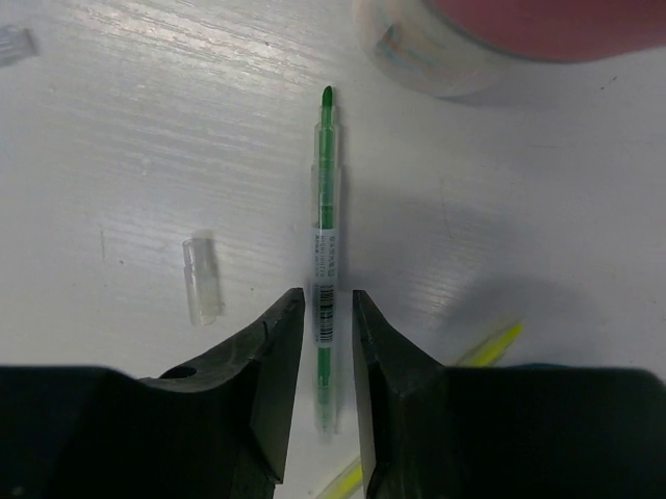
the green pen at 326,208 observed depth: 14.3 cm.
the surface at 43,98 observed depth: 13.5 cm.
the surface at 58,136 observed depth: 13.9 cm.
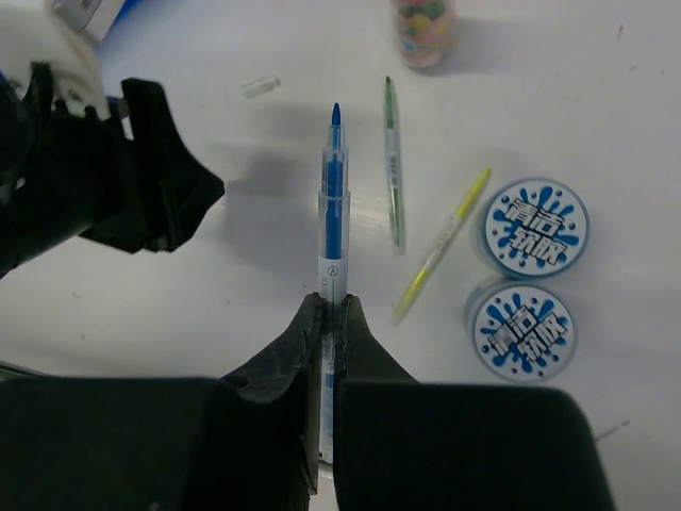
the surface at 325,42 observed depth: 35.4 cm.
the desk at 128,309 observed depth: 39.2 cm.
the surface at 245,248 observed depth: 36.7 cm.
